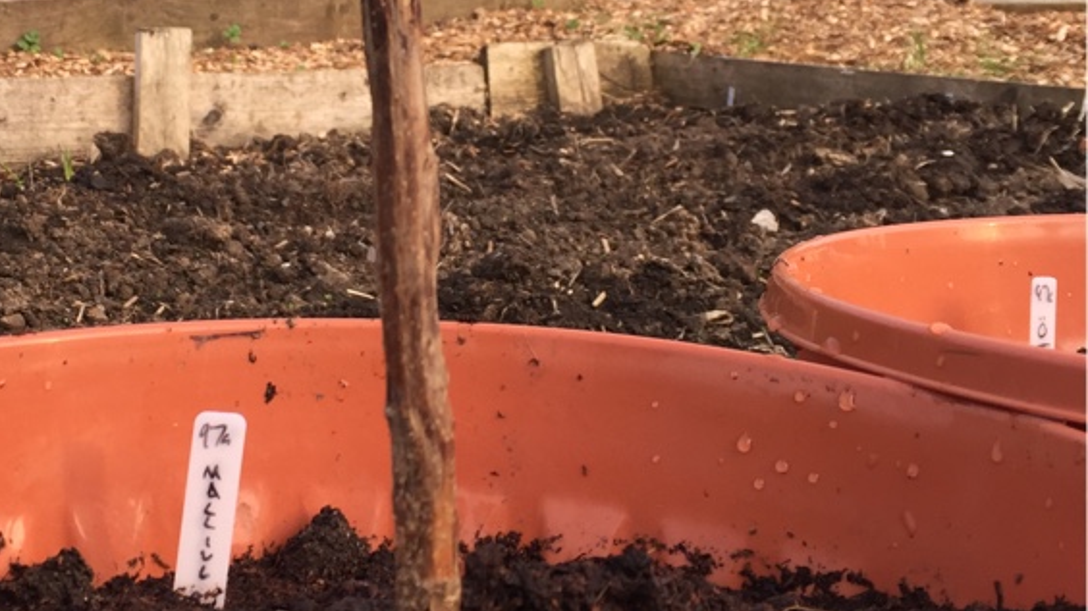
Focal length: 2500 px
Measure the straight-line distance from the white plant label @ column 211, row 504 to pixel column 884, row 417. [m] 0.257 meters
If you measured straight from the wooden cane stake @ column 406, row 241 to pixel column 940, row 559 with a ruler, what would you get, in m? About 0.244 meters.
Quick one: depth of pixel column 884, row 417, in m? Roughly 0.934 meters from the viewpoint.
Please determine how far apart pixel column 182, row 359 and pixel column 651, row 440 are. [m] It comes to 0.183 meters.
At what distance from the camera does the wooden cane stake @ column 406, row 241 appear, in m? 0.865 meters or so.
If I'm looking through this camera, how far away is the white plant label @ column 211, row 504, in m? Its depth is about 0.959 meters.
